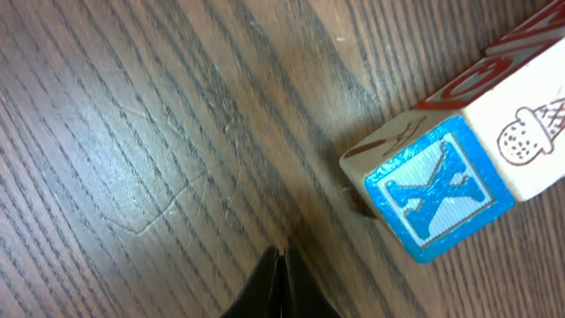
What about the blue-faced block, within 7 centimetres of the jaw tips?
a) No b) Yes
b) Yes
